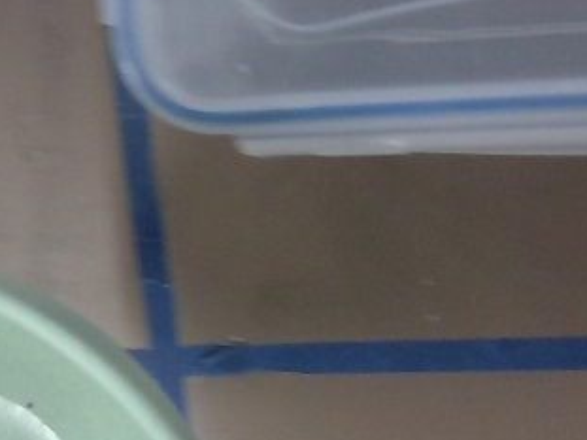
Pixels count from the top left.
How far back from the lens is the point at (182, 163), in cm? Digits only.
26.2
Is the point at (97, 386) more remote from the camera than the point at (431, 325)?
no
What is the Euclidean distance between the point at (182, 163) and the point at (97, 386), in cm? Digits only.
11.4
I'm wondering how far the point at (440, 246) is from the point at (95, 51). (in cm) Digits only.
11.5
Range to the point at (95, 51), in cm? Digits only.
25.9
